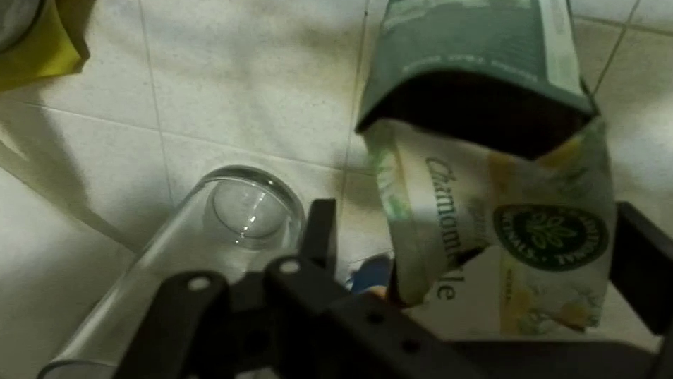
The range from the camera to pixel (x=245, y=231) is 32.6 cm.
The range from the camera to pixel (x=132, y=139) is 31.0 cm.
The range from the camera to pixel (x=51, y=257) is 39.4 cm.
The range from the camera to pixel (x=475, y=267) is 16.0 cm.
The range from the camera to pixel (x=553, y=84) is 11.8 cm.
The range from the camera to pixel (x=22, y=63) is 26.3 cm.
